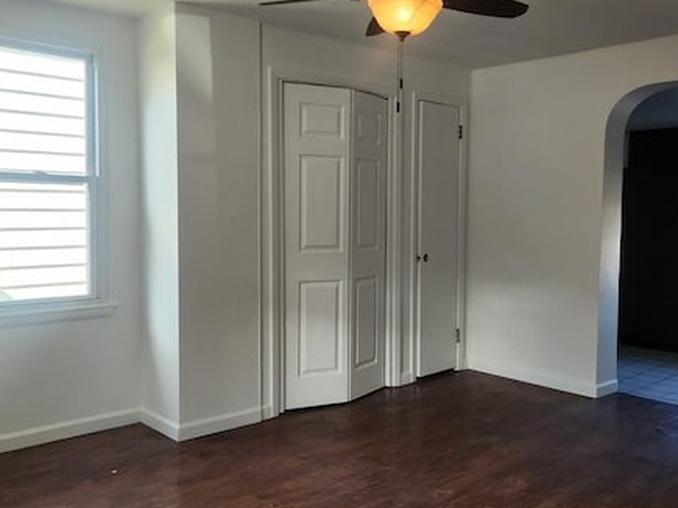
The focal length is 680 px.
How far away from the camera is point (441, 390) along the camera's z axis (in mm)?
4811

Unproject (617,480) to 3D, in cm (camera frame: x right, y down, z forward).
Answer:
(133, 108, 328)

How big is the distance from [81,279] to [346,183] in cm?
169

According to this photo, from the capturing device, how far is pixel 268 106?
13.1 feet

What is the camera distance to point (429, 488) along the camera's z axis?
10.4 feet

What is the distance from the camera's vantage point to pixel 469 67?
5.15 m

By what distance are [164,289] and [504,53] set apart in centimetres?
276

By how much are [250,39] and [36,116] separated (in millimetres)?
1234

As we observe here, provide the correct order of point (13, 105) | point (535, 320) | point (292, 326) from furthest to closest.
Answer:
point (535, 320), point (292, 326), point (13, 105)

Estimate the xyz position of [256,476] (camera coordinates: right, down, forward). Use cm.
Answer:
(-40, 106, 327)

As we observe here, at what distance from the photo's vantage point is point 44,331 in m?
3.65

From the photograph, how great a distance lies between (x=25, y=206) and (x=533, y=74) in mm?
3477

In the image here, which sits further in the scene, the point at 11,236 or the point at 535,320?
the point at 535,320

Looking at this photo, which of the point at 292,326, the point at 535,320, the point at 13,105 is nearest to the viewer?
the point at 13,105

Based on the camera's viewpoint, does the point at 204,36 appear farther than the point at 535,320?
No

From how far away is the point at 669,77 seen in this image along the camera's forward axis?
13.8ft

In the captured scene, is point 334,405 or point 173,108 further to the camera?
point 334,405

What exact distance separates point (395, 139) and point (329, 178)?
721mm

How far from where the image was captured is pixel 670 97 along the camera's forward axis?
5.43 metres

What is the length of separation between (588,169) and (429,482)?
8.25ft

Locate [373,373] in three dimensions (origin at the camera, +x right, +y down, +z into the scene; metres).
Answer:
(0.24, 0.82, 4.71)

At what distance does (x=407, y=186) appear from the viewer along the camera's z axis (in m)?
4.87

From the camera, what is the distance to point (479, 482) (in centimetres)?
324
